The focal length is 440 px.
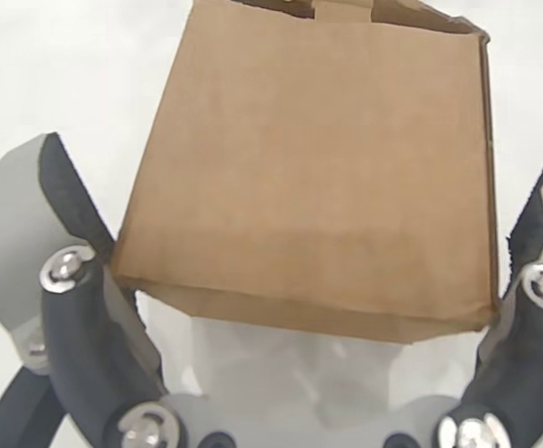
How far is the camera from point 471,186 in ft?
0.32

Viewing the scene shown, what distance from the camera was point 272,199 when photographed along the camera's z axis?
97mm

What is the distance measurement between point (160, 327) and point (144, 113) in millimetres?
93

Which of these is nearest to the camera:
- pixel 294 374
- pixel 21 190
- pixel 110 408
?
pixel 110 408

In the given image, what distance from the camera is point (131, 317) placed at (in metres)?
0.09

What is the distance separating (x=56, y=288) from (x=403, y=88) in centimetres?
8.6

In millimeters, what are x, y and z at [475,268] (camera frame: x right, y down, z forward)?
(45, 10, 94)

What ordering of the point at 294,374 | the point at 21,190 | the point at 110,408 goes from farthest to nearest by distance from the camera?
the point at 294,374 > the point at 21,190 > the point at 110,408

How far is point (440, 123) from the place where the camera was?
10.3 cm

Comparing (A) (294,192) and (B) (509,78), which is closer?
(A) (294,192)

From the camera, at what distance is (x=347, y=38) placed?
4.29 inches

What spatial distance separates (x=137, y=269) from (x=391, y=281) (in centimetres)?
5.2

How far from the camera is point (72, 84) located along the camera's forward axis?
206mm

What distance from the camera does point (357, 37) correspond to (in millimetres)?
109

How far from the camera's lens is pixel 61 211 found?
3.66 inches

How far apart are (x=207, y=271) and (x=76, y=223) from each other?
2.9cm

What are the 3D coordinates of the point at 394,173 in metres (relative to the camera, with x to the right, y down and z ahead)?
(0.028, -0.011, 0.098)

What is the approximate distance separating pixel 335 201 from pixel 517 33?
184mm

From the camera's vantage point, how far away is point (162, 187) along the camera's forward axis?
100 millimetres

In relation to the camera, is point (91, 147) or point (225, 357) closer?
point (225, 357)

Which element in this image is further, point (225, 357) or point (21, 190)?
point (225, 357)

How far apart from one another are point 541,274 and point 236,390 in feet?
0.37

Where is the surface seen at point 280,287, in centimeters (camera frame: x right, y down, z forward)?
(0.2, 1.3, 9.1)
